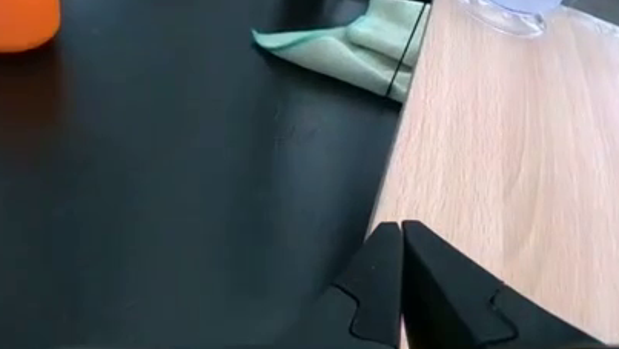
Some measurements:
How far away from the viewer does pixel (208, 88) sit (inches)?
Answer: 17.1 in.
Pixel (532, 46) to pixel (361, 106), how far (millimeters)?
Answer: 190 mm.
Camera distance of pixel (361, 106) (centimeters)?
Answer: 46.9 cm.
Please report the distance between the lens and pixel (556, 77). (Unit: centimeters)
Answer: 28.0 cm.
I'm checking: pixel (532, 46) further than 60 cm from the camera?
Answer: No.
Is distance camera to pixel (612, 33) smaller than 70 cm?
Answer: Yes.
